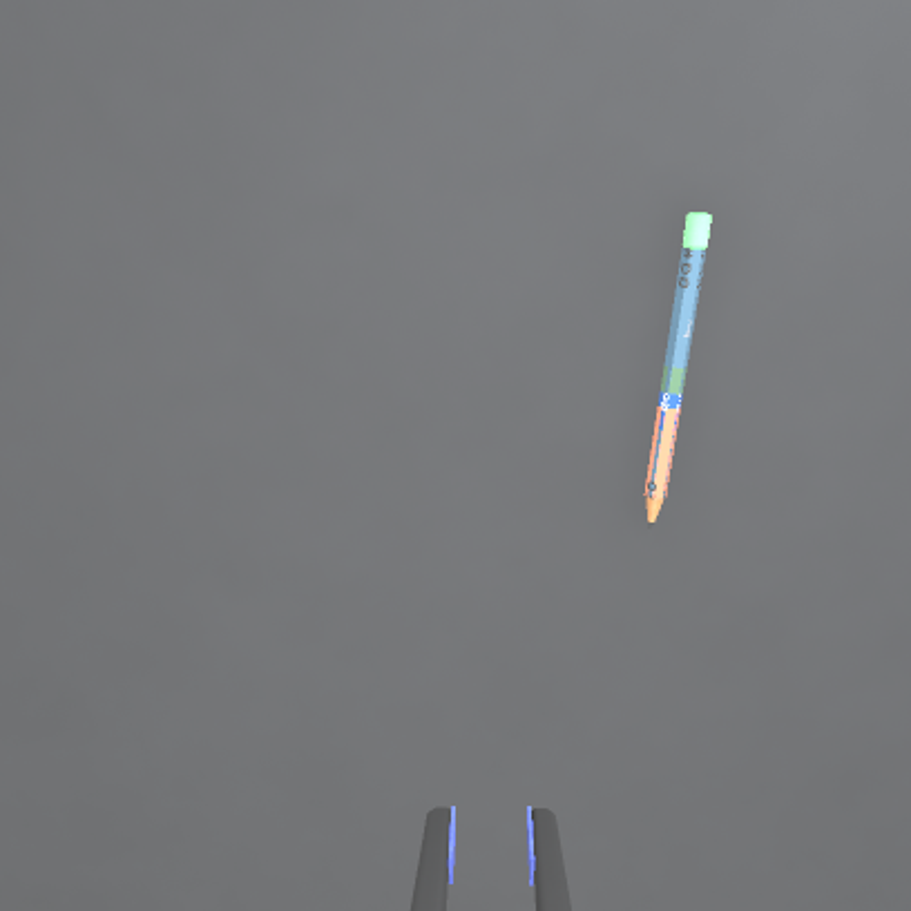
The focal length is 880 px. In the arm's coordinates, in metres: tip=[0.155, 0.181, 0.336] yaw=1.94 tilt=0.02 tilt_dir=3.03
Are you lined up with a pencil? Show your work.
Pencil: pixel (677, 360)
Spot straight below the gripper: (486, 452)
Gap right in the picture ≈ 0.083 m
Gap up in the picture ≈ 0.042 m
Picture right, in the arm's axes = (cos(yaw), sin(yaw)) = (cos(1.94), sin(1.94)) = (-0.361, 0.933)
Picture up, in the arm's axes = (-sin(yaw), cos(yaw)) = (-0.933, -0.361)
Move = gap right × picture right + gap up × picture up = 0.083 × (-0.361, 0.933) + 0.042 × (-0.933, -0.361) = (-0.069, 0.062) m
Goal = tip + move = (0.155, 0.181) + (-0.069, 0.062) = (0.086, 0.243) m
Distance to move = √((-0.069)² + 0.062²) = 0.093 m
Lined up (within 0.02 m)? 0.093 ≥ 0.02, so no
